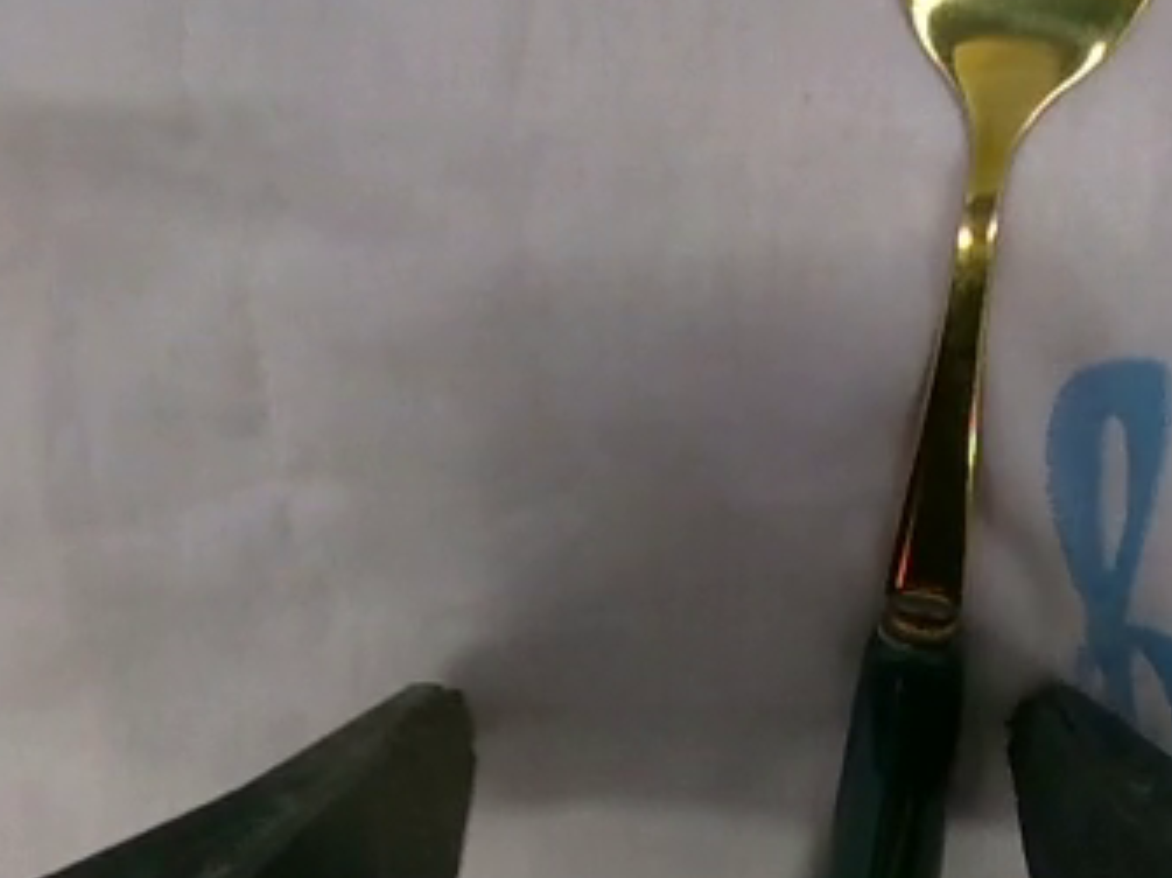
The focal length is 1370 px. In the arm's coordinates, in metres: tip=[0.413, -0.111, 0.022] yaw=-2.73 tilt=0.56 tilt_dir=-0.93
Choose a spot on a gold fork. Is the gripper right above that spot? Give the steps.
Gold fork: at (974, 225)
Going straight down, the gripper lands at: (736, 707)
Offset right in the image ≈ 0.024 m
Offset up in the image ≈ 0.053 m
Image right, in the arm's axes = (cos(yaw), sin(yaw)) = (cos(-2.73), sin(-2.73)) = (-0.916, -0.400)
Image up, in the arm's axes = (-sin(yaw), cos(yaw)) = (0.400, -0.916)
Move = offset right · image right + offset up · image up = 0.024 · (-0.916, -0.400) + 0.053 · (0.400, -0.916) = (-0.001, -0.058) m
Target = tip + move = (0.413, -0.111) + (-0.001, -0.058) = (0.412, -0.169) m
Distance to move = √((-0.001)² + (-0.058)²) = 0.058 m
Lined up (within 0.02 m)? 0.058 ≥ 0.02, so no
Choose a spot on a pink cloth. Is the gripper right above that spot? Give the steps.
Pink cloth: at (362, 225)
Going straight down, the gripper lands at: (736, 707)
Offset right in the image ≈ -0.035 m
Offset up in the image ≈ 0.051 m
Image right, in the arm's axes = (cos(yaw), sin(yaw)) = (cos(-2.73), sin(-2.73)) = (-0.916, -0.400)
Image up, in the arm's axes = (-sin(yaw), cos(yaw)) = (0.400, -0.916)
Move = offset right · image right + offset up · image up = -0.035 · (-0.916, -0.400) + 0.051 · (0.400, -0.916) = (0.052, -0.033) m
Target = tip + move = (0.413, -0.111) + (0.052, -0.033) = (0.465, -0.144) m
Distance to move = √(0.052² + (-0.033)²) = 0.062 m
Lined up (within 0.02 m)? 0.062 ≥ 0.02, so no
